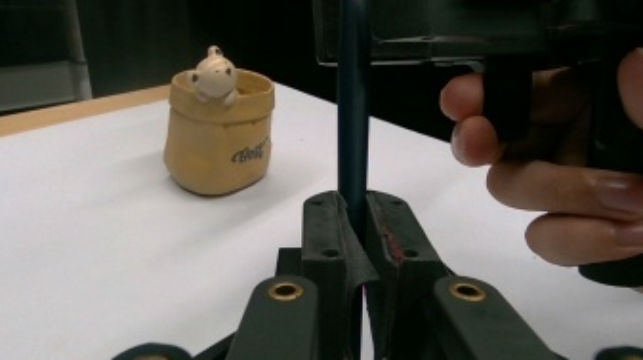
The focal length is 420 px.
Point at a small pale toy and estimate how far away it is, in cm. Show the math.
Location: (214, 77)
Opposite edges: (214, 46), (214, 98)
Size in pixels = 98 - 46 = 52 px
Actual size ≈ 3.4 cm
Distance from the camera = focal length × actual size / size in pixels = 420 × 3.4 / 52 = 27.5 cm
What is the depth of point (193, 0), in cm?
132.7
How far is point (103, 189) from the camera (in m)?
0.309
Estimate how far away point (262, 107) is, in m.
0.303
